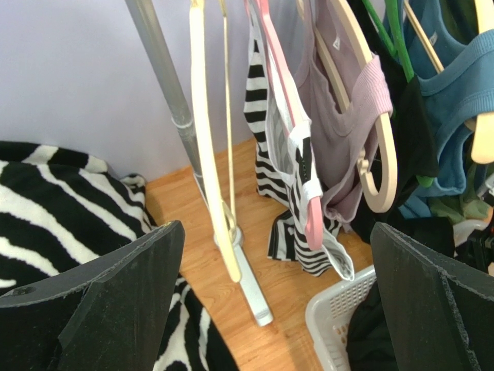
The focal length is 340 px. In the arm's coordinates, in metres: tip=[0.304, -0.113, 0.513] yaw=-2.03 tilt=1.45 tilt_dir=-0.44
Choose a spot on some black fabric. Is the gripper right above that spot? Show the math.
Black fabric: at (410, 121)
Going straight down, the gripper lands at: (310, 359)
Error right in the image ~ 0.119 m
Error up in the image ~ 0.177 m
Image right, in the arm's axes = (cos(yaw), sin(yaw)) = (cos(-2.03), sin(-2.03)) = (-0.443, -0.896)
Image up, in the arm's axes = (-sin(yaw), cos(yaw)) = (0.896, -0.443)
Move = error right * image right + error up * image up = 0.119 * (-0.443, -0.896) + 0.177 * (0.896, -0.443) = (0.106, -0.185) m
New position = tip + move = (0.304, -0.113) + (0.106, -0.185) = (0.410, -0.298) m
Distance to move = sqrt(0.106**2 + (-0.185)**2) = 0.213 m
Lined up (within 0.02 m)? 0.213 >= 0.02, so no
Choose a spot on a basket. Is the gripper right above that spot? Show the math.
Basket: at (332, 304)
Going straight down, the gripper lands at: (310, 359)
Error right in the image ~ 0.041 m
Error up in the image ~ 0.073 m
Image right, in the arm's axes = (cos(yaw), sin(yaw)) = (cos(-2.03), sin(-2.03)) = (-0.443, -0.896)
Image up, in the arm's axes = (-sin(yaw), cos(yaw)) = (0.896, -0.443)
Move = error right * image right + error up * image up = 0.041 * (-0.443, -0.896) + 0.073 * (0.896, -0.443) = (0.047, -0.069) m
New position = tip + move = (0.304, -0.113) + (0.047, -0.069) = (0.351, -0.182) m
Distance to move = sqrt(0.047**2 + (-0.069)**2) = 0.083 m
Lined up (within 0.02 m)? 0.083 >= 0.02, so no
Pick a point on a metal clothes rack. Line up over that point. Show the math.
Metal clothes rack: at (152, 26)
Going straight down, the gripper lands at: (310, 359)
Error right in the image ~ -0.113 m
Error up in the image ~ 0.204 m
Image right, in the arm's axes = (cos(yaw), sin(yaw)) = (cos(-2.03), sin(-2.03)) = (-0.443, -0.896)
Image up, in the arm's axes = (-sin(yaw), cos(yaw)) = (0.896, -0.443)
Move = error right * image right + error up * image up = -0.113 * (-0.443, -0.896) + 0.204 * (0.896, -0.443) = (0.233, 0.011) m
New position = tip + move = (0.304, -0.113) + (0.233, 0.011) = (0.537, -0.102) m
Distance to move = sqrt(0.233**2 + 0.011**2) = 0.233 m
Lined up already (within 0.02 m)? 0.233 >= 0.02, so no
